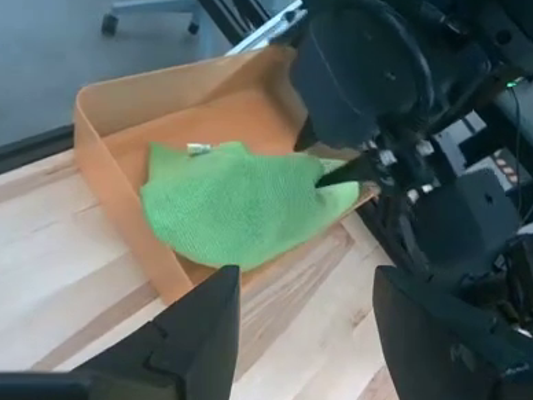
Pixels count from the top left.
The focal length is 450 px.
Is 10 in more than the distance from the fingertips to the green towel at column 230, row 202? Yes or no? Yes.
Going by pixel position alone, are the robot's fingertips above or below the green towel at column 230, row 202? Below.
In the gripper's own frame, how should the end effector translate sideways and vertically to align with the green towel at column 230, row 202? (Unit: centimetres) 3.4 left, 4.8 down
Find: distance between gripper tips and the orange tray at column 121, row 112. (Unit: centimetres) 31.2
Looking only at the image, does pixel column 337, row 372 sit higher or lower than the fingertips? Lower.
